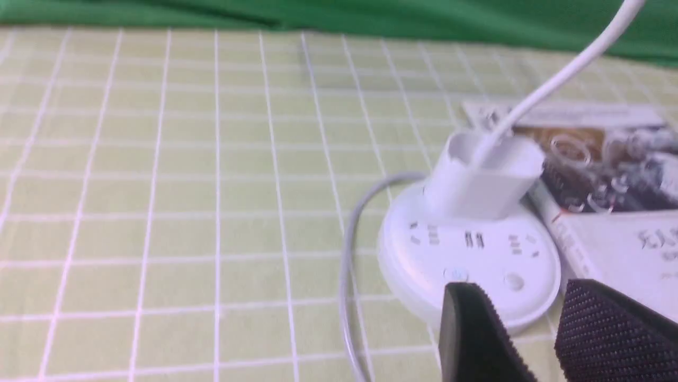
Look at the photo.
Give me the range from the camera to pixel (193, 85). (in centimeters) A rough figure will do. Approx. 45 cm
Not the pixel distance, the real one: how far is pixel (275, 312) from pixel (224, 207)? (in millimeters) Approx. 96 mm
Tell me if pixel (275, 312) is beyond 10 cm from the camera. Yes
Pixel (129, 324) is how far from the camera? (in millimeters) Approx. 296 mm
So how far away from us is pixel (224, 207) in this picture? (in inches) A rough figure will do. Approx. 14 in
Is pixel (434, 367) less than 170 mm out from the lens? No
